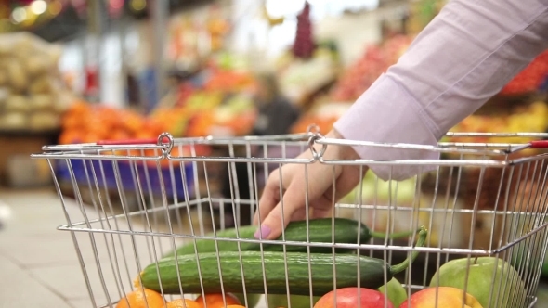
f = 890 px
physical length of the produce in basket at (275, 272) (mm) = 220
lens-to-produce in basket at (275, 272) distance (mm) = 693
